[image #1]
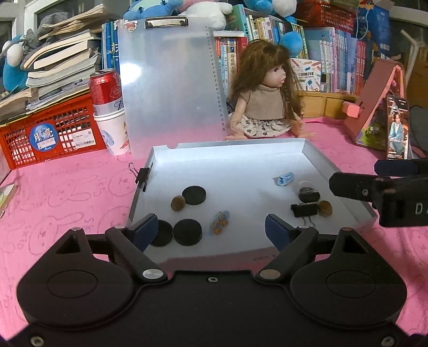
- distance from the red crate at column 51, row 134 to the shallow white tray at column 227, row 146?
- Approximately 0.44 meters.
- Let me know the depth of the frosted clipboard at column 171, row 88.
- Approximately 0.41 meters.
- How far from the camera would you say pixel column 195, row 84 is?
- Approximately 0.42 meters.
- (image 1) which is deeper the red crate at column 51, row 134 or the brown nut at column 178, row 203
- The red crate.
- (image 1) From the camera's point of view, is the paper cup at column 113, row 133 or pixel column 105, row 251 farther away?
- The paper cup at column 113, row 133.
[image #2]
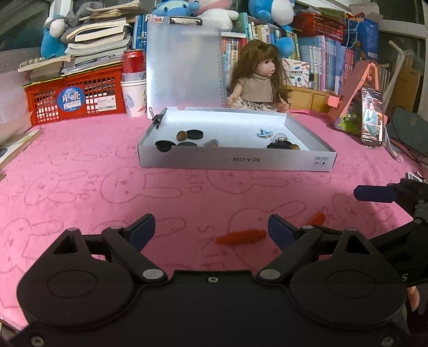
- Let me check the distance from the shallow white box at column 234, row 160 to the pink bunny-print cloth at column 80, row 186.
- Approximately 0.21 meters.
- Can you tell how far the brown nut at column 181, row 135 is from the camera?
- Approximately 0.35 meters.
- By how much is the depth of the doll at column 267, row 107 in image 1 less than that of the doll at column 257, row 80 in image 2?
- 0.09 meters.
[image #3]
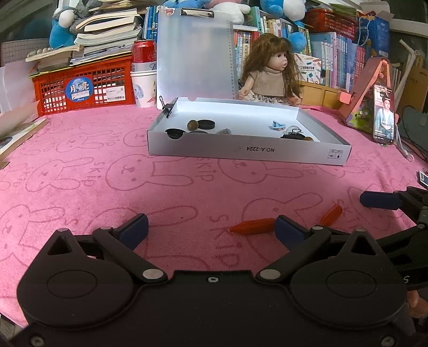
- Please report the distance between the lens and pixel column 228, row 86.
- Approximately 0.52 meters.
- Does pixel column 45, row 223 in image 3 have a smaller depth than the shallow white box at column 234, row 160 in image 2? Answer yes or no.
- Yes.
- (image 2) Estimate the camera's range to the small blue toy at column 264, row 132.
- Approximately 0.38 meters.
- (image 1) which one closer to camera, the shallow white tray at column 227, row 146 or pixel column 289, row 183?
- Pixel column 289, row 183.
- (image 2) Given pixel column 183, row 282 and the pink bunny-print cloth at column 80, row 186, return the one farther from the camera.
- The pink bunny-print cloth at column 80, row 186.
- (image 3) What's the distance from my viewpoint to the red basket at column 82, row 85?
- Approximately 0.47 meters.
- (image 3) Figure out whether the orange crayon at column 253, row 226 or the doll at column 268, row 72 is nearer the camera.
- The orange crayon.
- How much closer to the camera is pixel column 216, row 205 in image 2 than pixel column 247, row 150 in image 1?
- 0.15 meters.
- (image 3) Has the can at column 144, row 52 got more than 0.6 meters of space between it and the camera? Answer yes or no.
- No.
